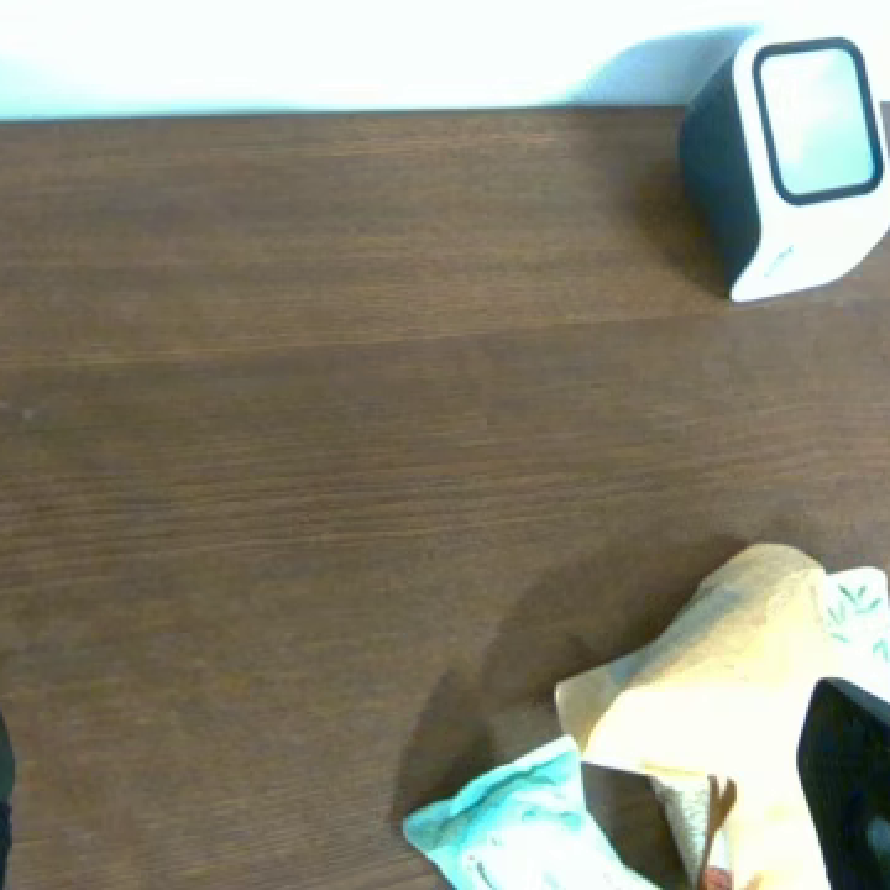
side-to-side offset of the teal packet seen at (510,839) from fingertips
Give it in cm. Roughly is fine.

About 4 centimeters right.

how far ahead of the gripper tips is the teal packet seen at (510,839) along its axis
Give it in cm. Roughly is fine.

Something like 15 centimeters.

